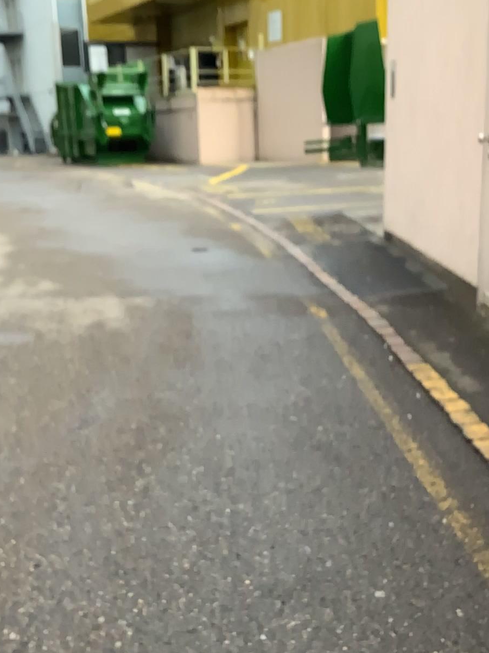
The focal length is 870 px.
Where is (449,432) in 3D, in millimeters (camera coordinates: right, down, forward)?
(874, 451, 3713)

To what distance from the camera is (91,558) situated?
2669 millimetres

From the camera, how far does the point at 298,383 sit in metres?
4.28

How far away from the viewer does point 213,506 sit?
3014 millimetres

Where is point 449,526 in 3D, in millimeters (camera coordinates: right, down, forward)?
(685, 667, 2901)

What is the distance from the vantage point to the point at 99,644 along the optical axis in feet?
7.33

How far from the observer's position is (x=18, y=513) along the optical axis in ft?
9.72

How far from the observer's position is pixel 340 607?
2.42 m

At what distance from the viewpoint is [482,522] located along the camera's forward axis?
293 centimetres

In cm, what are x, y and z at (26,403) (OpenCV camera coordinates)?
(-101, 36, 401)

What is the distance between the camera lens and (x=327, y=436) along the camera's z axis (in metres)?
3.64

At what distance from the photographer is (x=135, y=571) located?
8.52ft
